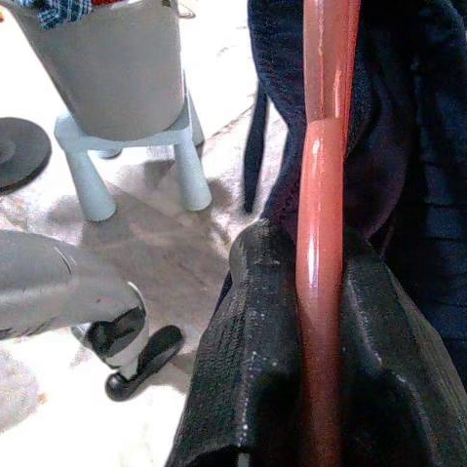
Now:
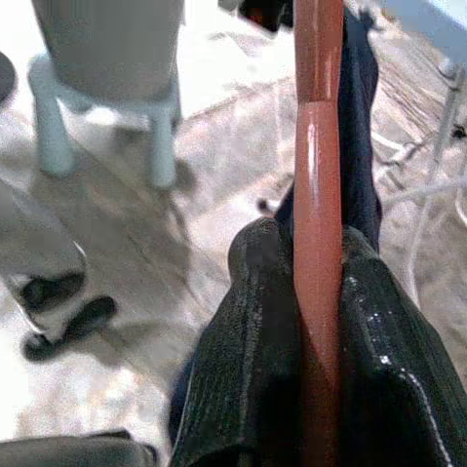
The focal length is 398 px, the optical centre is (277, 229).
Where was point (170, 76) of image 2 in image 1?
[182, 103]
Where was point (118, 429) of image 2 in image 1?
hidden
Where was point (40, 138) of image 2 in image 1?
[79, 191]
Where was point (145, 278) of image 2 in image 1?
[204, 301]
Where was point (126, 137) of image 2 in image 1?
[158, 171]
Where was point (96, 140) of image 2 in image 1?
[131, 180]
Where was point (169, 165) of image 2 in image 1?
[202, 186]
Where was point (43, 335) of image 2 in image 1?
[119, 374]
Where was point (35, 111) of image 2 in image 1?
[70, 167]
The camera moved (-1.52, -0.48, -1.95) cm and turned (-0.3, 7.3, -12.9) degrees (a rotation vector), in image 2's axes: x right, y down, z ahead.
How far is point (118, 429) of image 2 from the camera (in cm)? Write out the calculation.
In image 1: hidden, so can't triangulate
Estimated depth ≈ 75.1 cm
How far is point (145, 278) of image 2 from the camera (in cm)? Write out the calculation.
In image 1: (204, 301)
Lens distortion: small
Corrected for the turn = (204, 301) rotated by (0.3, -7.3, 12.9) degrees = (136, 277)
Disparity in x = 136 - 145 = -9 px, too small to triangulate
Estimated depth ≈ 90.7 cm
